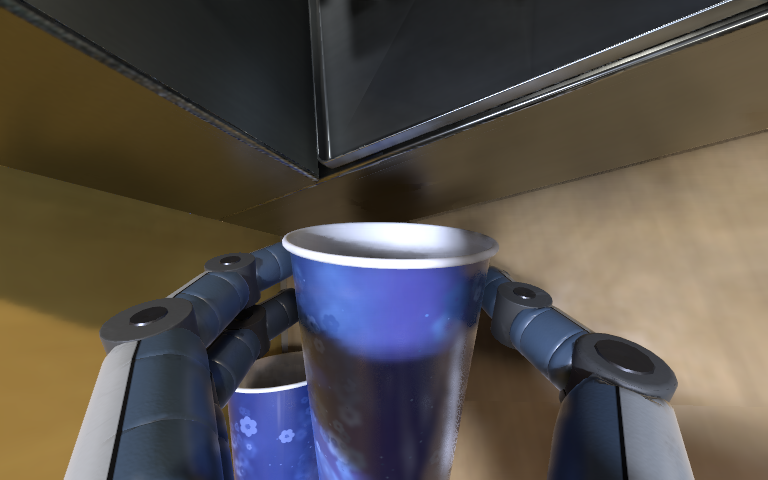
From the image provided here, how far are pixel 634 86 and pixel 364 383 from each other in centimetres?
14.5

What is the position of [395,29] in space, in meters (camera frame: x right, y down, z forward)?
(0.006, -0.108, 0.143)

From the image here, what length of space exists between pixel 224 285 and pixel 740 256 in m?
0.25

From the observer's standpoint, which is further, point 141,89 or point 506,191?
point 506,191

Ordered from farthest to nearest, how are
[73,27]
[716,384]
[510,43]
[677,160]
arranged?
1. [677,160]
2. [716,384]
3. [510,43]
4. [73,27]

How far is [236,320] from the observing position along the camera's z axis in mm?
104

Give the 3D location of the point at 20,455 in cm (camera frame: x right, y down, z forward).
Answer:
(-17.1, 10.1, 13.1)

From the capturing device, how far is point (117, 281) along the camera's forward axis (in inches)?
6.95

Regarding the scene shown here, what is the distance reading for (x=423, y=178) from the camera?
0.16 metres

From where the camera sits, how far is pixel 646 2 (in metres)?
0.10

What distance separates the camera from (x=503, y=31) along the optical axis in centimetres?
11.7

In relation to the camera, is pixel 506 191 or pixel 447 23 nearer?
pixel 447 23

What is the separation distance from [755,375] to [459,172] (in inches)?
7.24

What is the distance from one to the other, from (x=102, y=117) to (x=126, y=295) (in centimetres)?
13.7

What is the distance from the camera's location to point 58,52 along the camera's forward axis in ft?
0.23

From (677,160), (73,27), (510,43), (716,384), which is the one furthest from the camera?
(677,160)

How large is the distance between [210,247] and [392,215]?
0.16 meters

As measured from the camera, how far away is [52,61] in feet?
0.23

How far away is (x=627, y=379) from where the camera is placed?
6.4 cm

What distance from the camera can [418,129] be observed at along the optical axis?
120 millimetres

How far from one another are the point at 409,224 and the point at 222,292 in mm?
101

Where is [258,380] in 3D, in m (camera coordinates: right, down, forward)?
(-0.109, 0.122, 0.242)
